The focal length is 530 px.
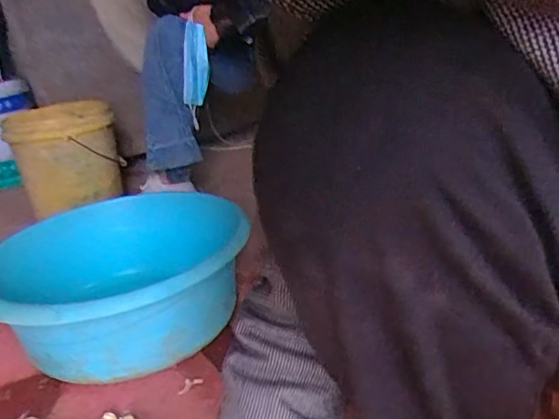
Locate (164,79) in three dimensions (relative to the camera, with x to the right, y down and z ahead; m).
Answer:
(-0.253, -0.288, 1.183)

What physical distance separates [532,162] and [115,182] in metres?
1.375

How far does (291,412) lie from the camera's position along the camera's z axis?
0.340 metres

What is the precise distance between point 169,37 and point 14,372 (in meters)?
0.744

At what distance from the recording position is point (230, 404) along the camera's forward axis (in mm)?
346

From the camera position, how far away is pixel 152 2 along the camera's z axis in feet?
3.903

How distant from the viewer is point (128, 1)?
5.591 feet

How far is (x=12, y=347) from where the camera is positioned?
0.812 m

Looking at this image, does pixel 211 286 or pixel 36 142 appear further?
pixel 36 142

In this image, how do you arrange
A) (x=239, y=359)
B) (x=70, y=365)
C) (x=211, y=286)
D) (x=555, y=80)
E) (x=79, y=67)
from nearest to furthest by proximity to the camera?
(x=555, y=80) → (x=239, y=359) → (x=70, y=365) → (x=211, y=286) → (x=79, y=67)

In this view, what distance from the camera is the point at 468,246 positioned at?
173 millimetres

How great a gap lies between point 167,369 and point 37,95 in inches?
52.15

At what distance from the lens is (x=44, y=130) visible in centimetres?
128.1

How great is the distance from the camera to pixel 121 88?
166.4cm

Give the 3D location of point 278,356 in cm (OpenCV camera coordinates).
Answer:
(-0.1, 9.7, 35.1)

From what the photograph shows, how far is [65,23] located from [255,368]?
1.475 meters

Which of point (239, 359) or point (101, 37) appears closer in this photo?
point (239, 359)

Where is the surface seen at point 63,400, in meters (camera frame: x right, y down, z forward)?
(-0.285, 0.253, 0.707)

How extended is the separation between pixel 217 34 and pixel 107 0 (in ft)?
2.254

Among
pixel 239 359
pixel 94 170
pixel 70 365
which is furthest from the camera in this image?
pixel 94 170

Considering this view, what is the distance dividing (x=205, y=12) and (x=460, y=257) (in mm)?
1097

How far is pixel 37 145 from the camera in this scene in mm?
1248

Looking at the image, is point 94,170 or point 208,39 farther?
point 94,170
